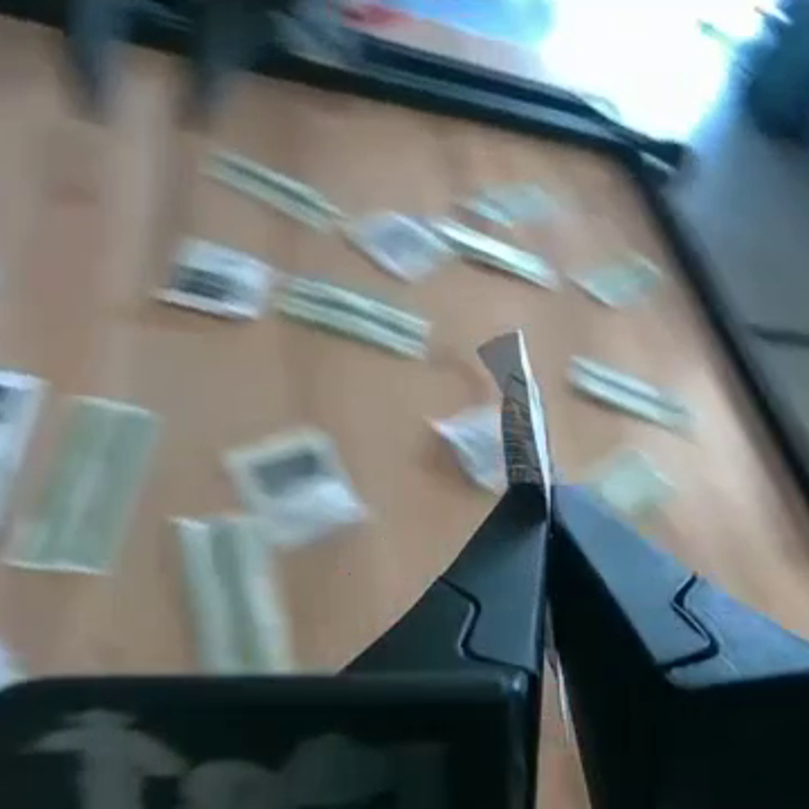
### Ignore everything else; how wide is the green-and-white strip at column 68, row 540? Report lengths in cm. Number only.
3.7

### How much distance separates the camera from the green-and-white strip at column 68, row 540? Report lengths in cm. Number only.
31.1

